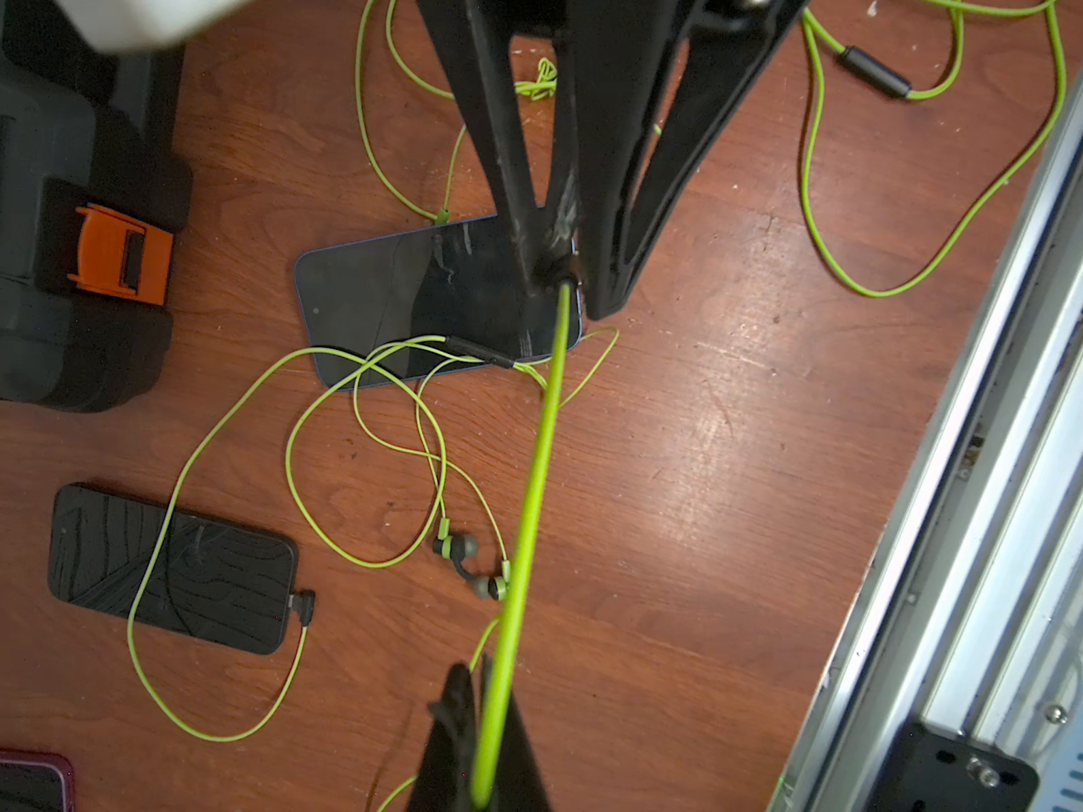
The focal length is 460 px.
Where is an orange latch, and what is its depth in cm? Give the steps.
Position in the image: (122, 254)
Edge pixels: (112, 296), (128, 216)
Size in pixels = √((128 − 112)² + (296 − 216)²) = 82 px
Physical size ≈ 3.6 cm
Distance = focal length × physical size / size in pixels = 460 × 3.6 / 82 = 20.2 cm
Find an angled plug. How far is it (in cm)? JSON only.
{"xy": [302, 606], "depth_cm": 27.7}
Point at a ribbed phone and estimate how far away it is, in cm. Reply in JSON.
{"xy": [167, 568], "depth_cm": 28.1}
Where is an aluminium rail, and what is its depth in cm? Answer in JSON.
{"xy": [1004, 420], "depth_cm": 24.3}
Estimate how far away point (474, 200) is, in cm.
25.1
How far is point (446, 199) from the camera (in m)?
0.249
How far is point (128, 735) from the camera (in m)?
0.305
